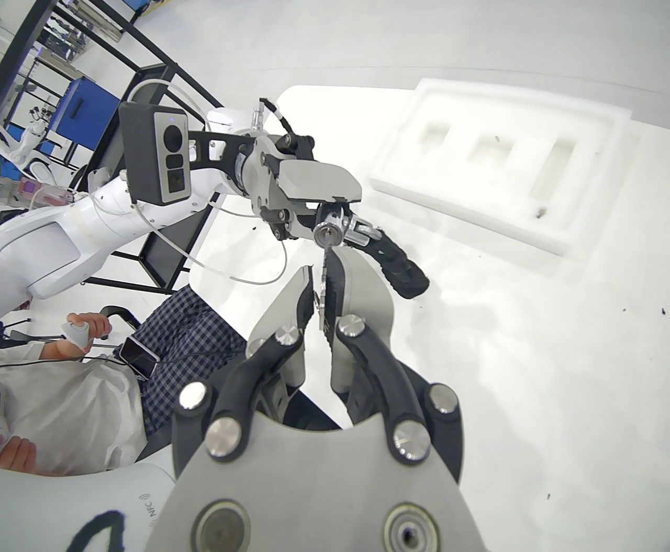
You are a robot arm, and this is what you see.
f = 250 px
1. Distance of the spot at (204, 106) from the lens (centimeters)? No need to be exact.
195
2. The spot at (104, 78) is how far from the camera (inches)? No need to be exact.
129
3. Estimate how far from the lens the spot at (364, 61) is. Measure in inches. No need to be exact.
50
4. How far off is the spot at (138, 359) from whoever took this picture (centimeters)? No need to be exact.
70
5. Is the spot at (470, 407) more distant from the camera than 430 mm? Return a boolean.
false
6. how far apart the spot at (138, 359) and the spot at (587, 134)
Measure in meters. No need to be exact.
1.08
